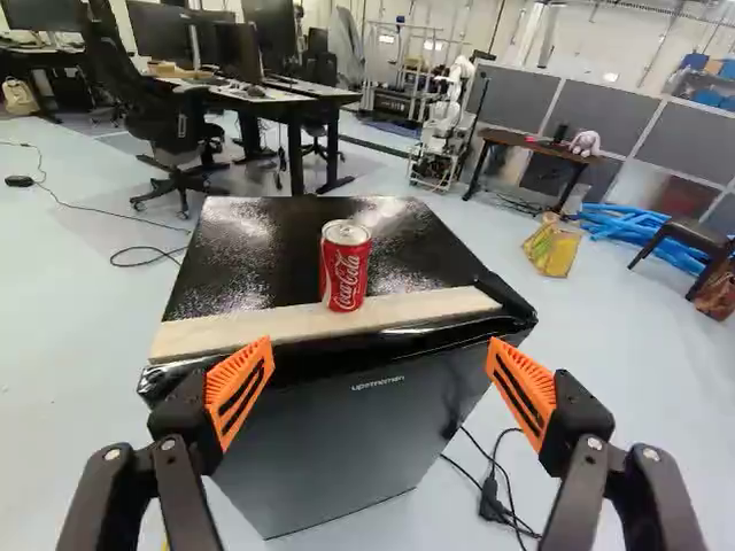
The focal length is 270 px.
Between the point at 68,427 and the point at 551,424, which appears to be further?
the point at 68,427

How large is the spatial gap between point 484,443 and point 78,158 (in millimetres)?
3902

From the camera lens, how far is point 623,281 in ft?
6.887

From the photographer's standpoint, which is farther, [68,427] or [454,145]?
[454,145]

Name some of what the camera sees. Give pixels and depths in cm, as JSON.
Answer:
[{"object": "small black fridge", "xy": [345, 432], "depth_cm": 42.6}, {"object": "yellow bag", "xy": [554, 247], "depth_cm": 191.3}, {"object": "red drink can", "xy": [346, 268], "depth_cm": 30.9}]

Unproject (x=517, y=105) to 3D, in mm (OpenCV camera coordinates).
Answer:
(1451, -1897, 2805)

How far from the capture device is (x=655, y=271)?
2309mm

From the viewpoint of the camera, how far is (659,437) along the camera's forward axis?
3.719 feet

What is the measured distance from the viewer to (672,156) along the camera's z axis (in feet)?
8.121

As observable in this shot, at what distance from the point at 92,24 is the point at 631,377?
319.4 centimetres

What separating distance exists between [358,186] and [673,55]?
7.258 meters

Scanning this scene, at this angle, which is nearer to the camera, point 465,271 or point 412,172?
point 465,271

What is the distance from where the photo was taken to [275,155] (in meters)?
3.241

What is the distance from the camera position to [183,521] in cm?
8.0

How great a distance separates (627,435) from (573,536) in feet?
5.080

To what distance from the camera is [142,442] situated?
2.815ft

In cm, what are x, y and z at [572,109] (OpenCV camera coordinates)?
(191.3, -174.9, 263.4)

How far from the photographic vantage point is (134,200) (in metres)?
1.850
